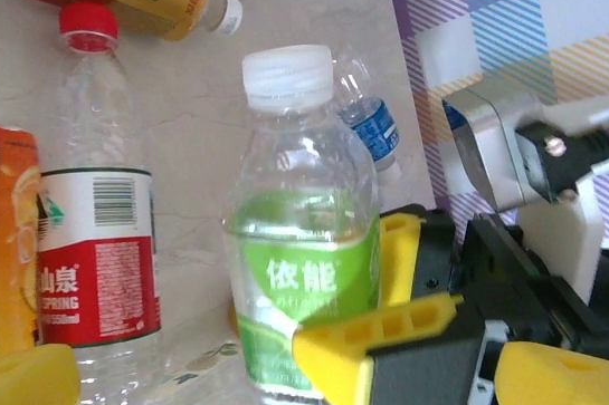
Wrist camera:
Compared with the green label at (320,283), does the blue label at (377,132) need the focus ring turned more toward minimum focus?
No.
If the photo were read like a map with north at the top, which of the blue label at (377,132) or the green label at (320,283) would be further south?
The green label.
Would an on-camera flash light the blue label at (377,132) more strongly than the green label at (320,283)?
No.
